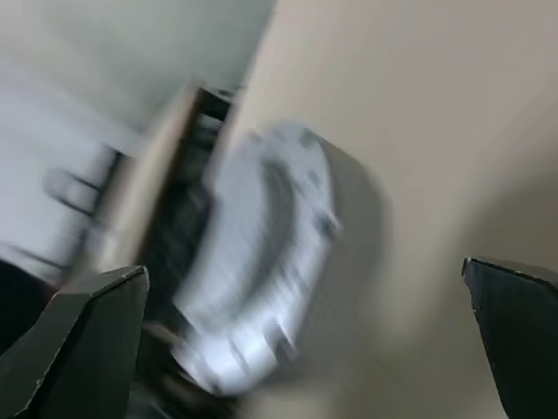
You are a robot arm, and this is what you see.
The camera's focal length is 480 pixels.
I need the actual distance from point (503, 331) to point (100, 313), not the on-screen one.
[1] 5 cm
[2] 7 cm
2
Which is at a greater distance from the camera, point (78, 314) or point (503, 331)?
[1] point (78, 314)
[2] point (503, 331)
2
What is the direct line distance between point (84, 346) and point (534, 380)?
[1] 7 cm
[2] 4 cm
1
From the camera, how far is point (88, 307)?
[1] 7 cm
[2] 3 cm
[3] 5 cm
1
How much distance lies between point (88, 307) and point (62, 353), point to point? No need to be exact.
1 cm.
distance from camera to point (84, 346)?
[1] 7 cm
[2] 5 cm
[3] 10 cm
1
